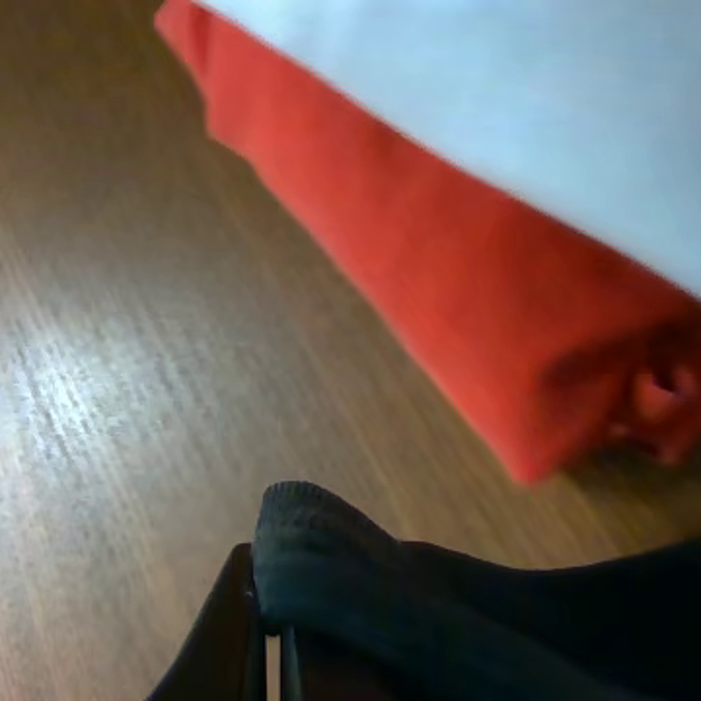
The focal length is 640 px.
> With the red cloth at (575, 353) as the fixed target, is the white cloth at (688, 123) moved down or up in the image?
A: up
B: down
B
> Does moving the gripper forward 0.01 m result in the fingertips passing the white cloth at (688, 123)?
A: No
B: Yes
A
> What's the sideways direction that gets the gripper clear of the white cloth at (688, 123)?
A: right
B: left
B
